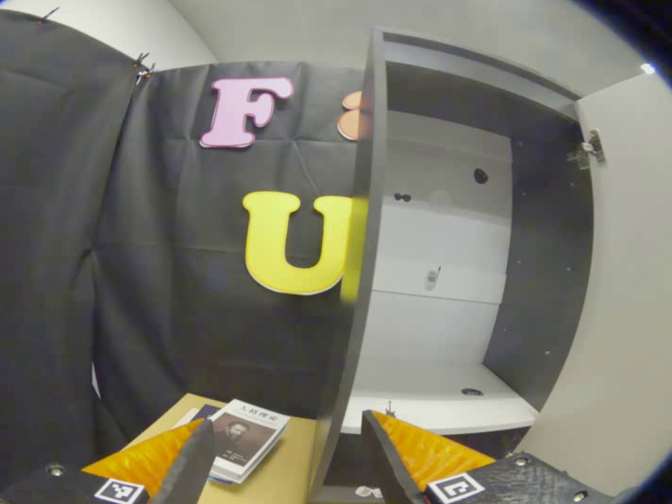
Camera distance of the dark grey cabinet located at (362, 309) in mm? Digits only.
328
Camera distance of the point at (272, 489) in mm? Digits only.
462
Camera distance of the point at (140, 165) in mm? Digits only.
797
